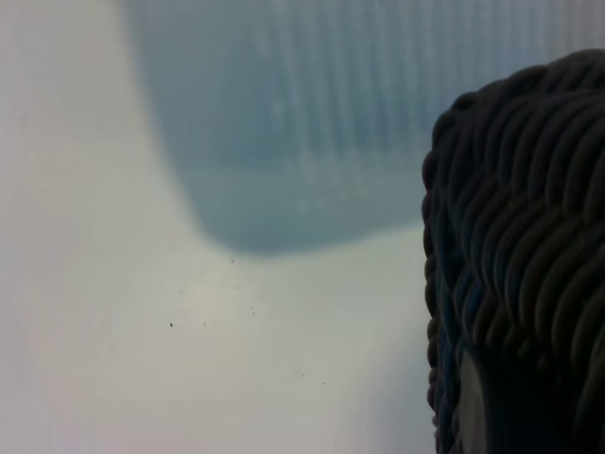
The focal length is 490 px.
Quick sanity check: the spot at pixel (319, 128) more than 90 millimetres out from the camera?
Yes
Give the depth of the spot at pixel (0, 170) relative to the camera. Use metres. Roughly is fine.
Roughly 0.16 metres
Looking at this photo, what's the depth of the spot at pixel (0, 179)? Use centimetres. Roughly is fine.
Roughly 16 centimetres
